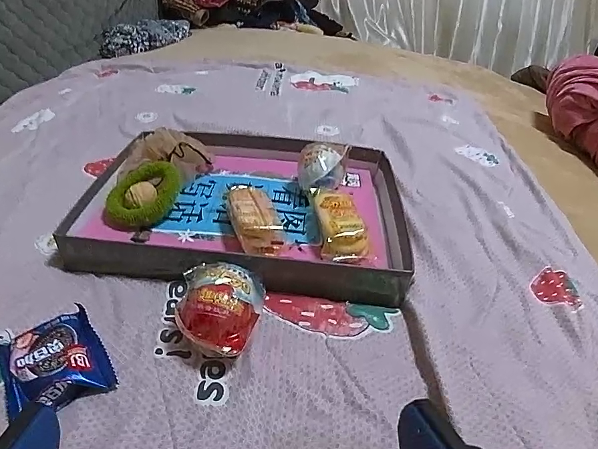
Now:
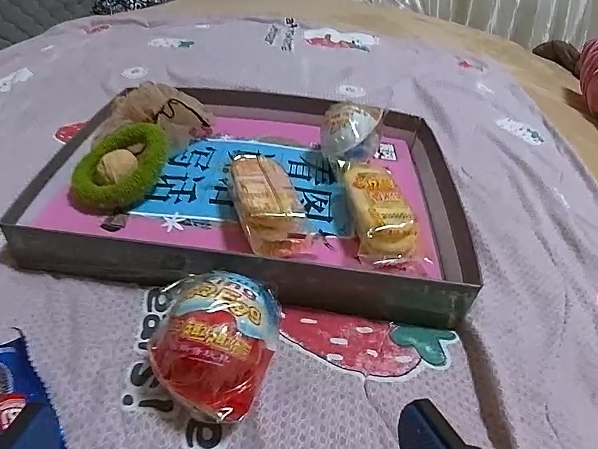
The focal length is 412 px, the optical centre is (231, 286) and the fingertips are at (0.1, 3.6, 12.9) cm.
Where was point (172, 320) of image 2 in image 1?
[191, 292]
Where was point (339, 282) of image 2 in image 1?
[308, 273]
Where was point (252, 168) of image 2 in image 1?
[245, 195]
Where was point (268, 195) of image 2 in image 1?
[256, 214]
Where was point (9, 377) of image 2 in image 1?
[75, 334]
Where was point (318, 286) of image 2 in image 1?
[292, 277]
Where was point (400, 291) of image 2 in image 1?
[353, 277]
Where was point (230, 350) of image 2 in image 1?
[230, 308]
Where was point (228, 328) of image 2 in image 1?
[228, 294]
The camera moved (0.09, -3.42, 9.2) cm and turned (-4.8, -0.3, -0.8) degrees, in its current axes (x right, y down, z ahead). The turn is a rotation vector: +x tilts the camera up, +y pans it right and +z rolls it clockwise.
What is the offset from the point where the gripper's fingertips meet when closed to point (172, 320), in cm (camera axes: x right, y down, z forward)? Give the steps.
Same point in image 1: (191, 292)
Lens distortion: small
Corrected for the turn = (191, 292) rotated by (4.8, 0.3, 0.8) degrees = (193, 257)
Parallax in y = 257 − 320 = -63 px
Pixels from centre = 257 − 286 = -29 px
Depth = (focal length × move down − pixels from centre × move ahead) / parallax = (412 × (-3.42) − (-29) × 9.2) / (-63) = (-1409.04 − (-266.8)) / (-63) = -1142.24 / (-63) = 18.1 cm
Right of the camera = (x − centre x) × depth / focal length = (172 − 231) × 18.1 / 412 = -2.6 cm
Down from the camera = (y − centre y) × depth / focal length = (320 − 286) × 18.1 / 412 = 1.5 cm
Offset = (right, down, depth) − fingertips = (-2.6, 1.5, 18.1) − (0.1, 3.6, 12.9) = (-2.7, -2.1, 5.2) cm
Would the fingertips close on that exact spot? no
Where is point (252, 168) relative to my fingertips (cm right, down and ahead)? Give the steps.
Same point in image 1: (245, 195)
Lens distortion: too large to triangulate
Depth ≈ 27.7 cm
Right of the camera ≈ 1.5 cm
Down from the camera ≈ -8.2 cm
Offset = (right, down, depth) − fingertips = (1.5, -8.2, 27.7) − (0.1, 3.6, 12.9) = (1.4, -11.8, 14.8) cm
Would the fingertips close on that exact spot? no
